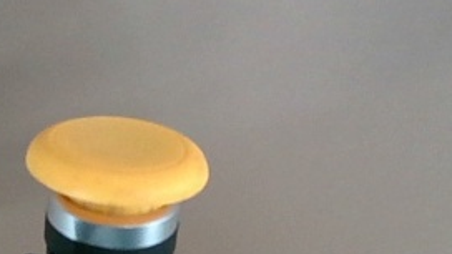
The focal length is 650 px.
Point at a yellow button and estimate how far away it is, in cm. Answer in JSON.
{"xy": [115, 165], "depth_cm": 13.6}
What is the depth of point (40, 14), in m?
0.341
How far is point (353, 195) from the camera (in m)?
0.387
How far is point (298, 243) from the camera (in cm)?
39.6
